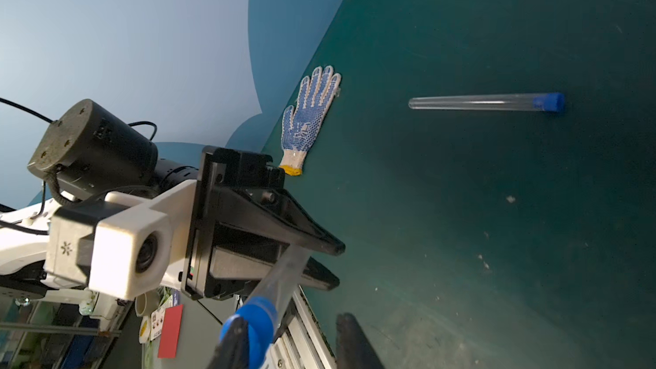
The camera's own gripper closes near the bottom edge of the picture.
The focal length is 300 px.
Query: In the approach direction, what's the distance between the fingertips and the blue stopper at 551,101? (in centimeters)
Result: about 21.6 cm
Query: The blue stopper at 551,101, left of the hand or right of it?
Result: right
